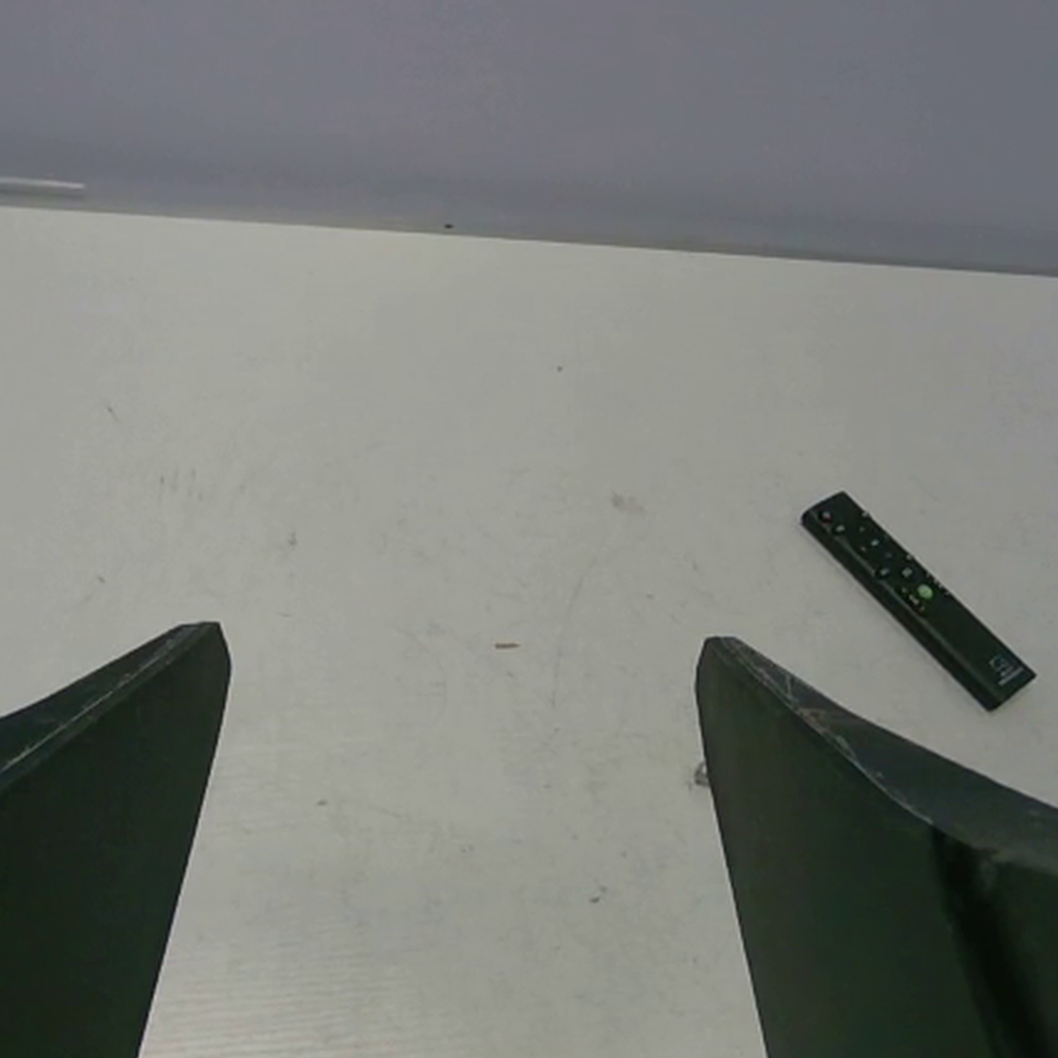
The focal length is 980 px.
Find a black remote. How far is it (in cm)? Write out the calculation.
Pixel: (932, 615)
Edge pixels: (820, 501), (1013, 693)
Apparent span = sqrt((1013 - 820)^2 + (693 - 501)^2) = 272 px
Actual span ≈ 14.9 cm
Depth = focal length * actual span / apparent span = 980 * 14.9 / 272 = 53.7 cm
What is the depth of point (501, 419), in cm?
59.5
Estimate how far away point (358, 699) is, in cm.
45.9
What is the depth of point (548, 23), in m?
0.635
